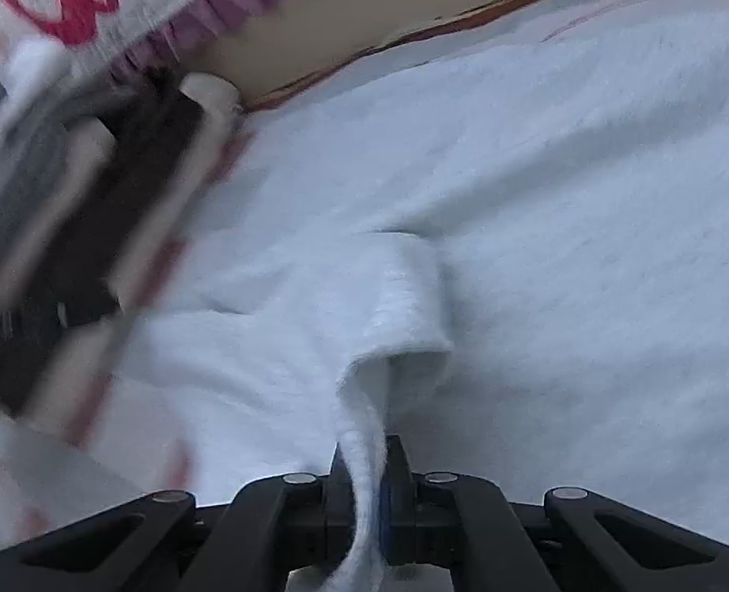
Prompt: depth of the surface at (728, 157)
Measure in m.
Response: Somewhere near 0.180 m.

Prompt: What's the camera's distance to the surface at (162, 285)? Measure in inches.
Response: 18.8 in.

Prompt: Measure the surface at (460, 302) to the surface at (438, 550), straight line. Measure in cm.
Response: About 14.7 cm apart.

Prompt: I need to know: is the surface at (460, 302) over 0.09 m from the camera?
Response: yes

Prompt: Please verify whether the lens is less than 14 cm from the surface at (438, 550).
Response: yes

